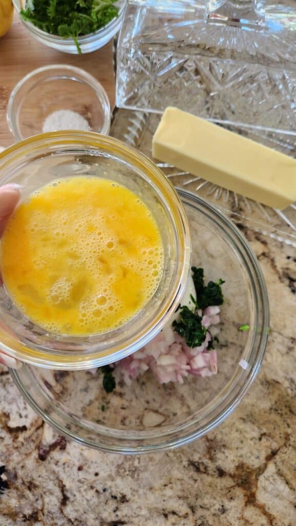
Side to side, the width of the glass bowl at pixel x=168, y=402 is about 18 cm.
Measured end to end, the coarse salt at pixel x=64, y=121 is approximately 3 cm.
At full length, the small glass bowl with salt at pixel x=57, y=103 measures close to 8 cm.
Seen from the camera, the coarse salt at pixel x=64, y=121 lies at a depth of 58 cm.
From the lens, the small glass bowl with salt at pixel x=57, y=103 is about 59 cm away.
